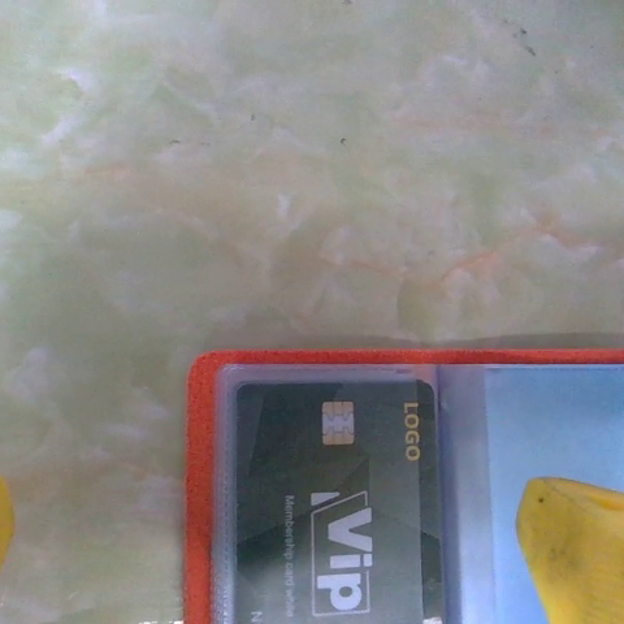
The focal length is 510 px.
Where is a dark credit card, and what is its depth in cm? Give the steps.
Location: (337, 458)
Opposite edges: (237, 501), (438, 501)
Apparent span = 438 - 237 = 201 px
Real span ≈ 5.3 cm
Depth = focal length * real span / apparent span = 510 * 5.3 / 201 = 13.4 cm
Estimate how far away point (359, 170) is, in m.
0.16
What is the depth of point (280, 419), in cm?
13.2
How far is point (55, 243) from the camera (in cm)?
13.8
